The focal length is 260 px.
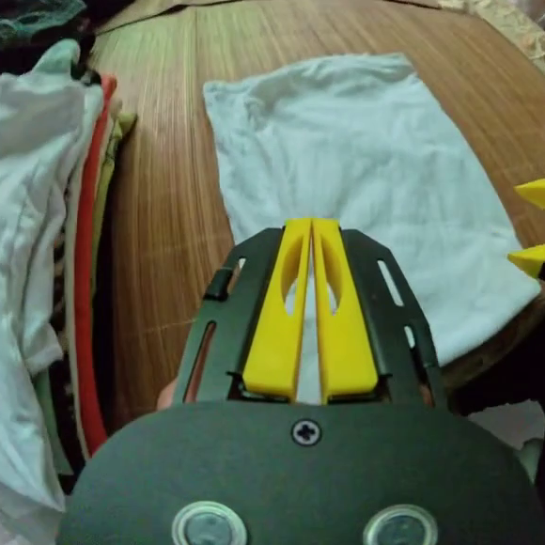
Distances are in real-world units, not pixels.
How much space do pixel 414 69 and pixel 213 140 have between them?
37.2 centimetres

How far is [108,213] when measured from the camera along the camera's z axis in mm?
269

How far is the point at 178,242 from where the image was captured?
25.6 centimetres

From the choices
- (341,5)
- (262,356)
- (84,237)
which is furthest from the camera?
(341,5)

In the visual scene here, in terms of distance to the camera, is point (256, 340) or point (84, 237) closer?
point (256, 340)

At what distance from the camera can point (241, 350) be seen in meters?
0.074

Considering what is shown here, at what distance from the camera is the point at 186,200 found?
0.876ft

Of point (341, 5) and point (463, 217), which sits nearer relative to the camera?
point (463, 217)

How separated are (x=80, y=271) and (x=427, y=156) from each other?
0.385m

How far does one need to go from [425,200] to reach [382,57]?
0.862 ft

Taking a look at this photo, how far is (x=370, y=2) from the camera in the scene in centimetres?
39.9

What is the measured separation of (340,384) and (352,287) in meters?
0.034

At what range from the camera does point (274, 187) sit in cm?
25.3

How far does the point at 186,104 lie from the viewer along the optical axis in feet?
1.000

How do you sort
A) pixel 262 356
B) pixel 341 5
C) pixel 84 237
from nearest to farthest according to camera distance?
pixel 262 356 → pixel 84 237 → pixel 341 5

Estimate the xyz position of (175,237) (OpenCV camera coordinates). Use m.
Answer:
(-0.098, -0.033, 0.257)

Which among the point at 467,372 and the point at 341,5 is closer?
the point at 467,372

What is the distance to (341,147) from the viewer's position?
0.860 ft

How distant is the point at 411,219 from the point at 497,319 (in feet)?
0.456

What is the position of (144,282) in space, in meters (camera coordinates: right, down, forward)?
(-0.126, 0.013, 0.247)

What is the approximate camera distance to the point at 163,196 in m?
0.270

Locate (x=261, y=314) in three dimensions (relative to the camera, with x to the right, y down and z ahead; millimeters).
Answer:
(-3, 13, 83)

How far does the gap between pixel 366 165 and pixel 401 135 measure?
0.245ft
